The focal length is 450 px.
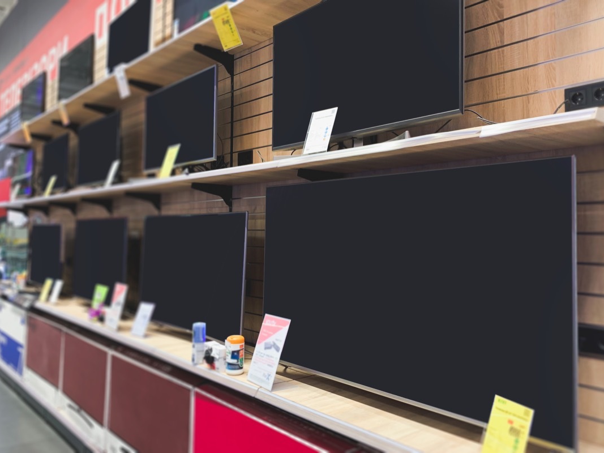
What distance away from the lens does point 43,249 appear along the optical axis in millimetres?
4055

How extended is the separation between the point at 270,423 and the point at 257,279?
75cm

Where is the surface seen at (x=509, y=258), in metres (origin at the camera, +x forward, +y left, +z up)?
(1.07, -0.50, -0.08)

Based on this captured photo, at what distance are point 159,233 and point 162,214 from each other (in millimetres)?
191

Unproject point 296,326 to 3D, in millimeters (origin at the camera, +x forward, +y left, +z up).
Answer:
(1575, 20, -352)

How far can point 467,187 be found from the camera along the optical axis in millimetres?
1157

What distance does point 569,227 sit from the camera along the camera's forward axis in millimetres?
971

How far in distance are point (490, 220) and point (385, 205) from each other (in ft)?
1.06

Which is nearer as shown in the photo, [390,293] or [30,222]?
[390,293]

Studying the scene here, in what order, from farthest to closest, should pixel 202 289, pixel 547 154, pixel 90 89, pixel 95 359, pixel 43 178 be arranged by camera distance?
pixel 43 178
pixel 90 89
pixel 95 359
pixel 202 289
pixel 547 154

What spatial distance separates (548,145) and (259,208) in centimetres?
124

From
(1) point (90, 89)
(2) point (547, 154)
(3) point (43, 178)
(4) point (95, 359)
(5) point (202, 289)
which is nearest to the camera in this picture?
(2) point (547, 154)

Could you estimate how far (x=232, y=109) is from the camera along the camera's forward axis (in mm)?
2239

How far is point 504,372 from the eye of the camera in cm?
106

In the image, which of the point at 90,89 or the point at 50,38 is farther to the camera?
the point at 50,38

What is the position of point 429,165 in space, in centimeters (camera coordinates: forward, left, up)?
(146, -42, 20)

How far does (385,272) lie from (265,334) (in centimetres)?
49

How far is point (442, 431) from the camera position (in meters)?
1.17

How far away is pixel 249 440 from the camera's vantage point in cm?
146

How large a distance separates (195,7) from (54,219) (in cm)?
289

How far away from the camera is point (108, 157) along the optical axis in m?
3.18

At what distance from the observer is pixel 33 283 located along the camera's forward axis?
420 centimetres
